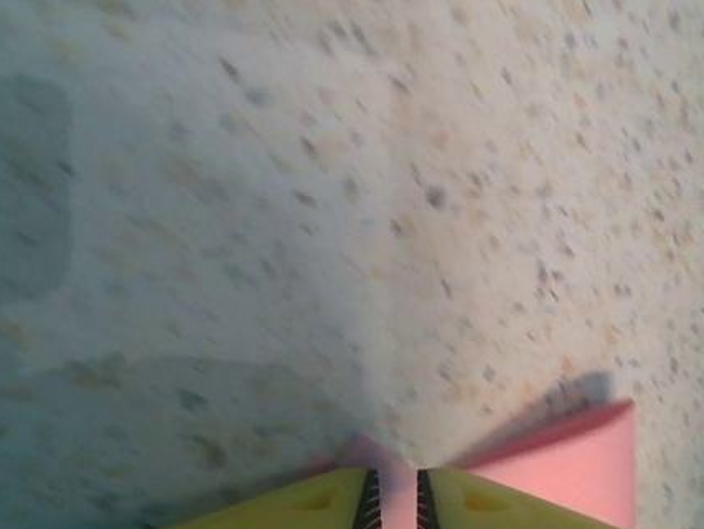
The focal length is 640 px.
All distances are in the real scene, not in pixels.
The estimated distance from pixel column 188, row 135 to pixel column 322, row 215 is 2.1cm.
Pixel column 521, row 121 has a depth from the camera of 10.6cm.
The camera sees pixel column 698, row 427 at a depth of 14.5cm.
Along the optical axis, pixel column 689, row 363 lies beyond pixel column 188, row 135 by 6.3cm.
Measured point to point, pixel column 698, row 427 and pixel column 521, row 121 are 9.0cm apart.
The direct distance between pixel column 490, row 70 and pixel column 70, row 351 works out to 7.3cm.
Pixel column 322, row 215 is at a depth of 8.8cm.
